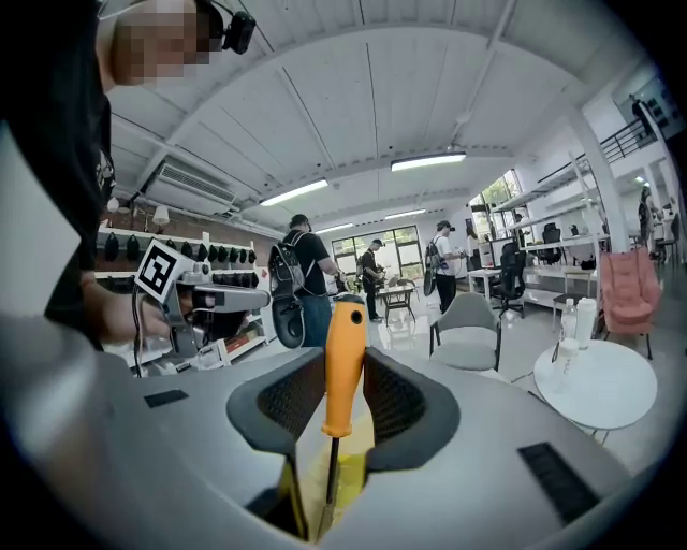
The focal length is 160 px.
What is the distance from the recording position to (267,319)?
3.074 metres

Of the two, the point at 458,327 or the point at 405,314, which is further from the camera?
the point at 405,314

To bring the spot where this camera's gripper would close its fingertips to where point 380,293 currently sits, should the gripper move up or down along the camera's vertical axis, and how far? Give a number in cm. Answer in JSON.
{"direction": "down", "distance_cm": 40.2}

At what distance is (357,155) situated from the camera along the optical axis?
228.5 centimetres

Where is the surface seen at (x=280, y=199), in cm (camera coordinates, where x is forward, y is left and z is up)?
(253.7, 110.9, 120.1)

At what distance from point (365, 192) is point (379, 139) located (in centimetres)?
170.7

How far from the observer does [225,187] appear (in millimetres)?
2323

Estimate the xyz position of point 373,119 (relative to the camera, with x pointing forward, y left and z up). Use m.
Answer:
(1.582, -0.340, 1.868)

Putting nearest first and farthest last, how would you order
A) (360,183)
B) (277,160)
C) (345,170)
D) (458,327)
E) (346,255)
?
(458,327) < (277,160) < (345,170) < (360,183) < (346,255)

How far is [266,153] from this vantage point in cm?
187.2

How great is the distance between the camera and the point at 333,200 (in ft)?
12.544

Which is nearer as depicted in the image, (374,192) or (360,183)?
(360,183)

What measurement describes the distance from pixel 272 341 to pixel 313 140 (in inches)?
142.62

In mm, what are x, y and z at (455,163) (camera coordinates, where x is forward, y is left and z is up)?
(2545, -2205, 2122)

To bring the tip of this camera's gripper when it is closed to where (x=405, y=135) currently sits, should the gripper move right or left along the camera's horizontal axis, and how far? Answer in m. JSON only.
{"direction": "right", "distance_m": 0.872}

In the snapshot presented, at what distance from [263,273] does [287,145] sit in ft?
7.941

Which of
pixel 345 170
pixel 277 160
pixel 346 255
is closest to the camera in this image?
pixel 277 160

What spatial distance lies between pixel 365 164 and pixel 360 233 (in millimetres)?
2633

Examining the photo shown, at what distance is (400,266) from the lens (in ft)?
16.199

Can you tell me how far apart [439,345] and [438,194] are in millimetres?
4263

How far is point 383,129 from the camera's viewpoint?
5.771ft

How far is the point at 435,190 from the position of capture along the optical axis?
3811mm

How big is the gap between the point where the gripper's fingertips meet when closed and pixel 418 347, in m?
2.410

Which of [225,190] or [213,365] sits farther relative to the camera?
[225,190]

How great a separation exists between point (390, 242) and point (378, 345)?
133.91 inches

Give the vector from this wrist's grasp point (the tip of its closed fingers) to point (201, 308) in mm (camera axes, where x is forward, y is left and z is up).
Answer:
(72, 194, -2)

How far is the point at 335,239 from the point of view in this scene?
511.7cm
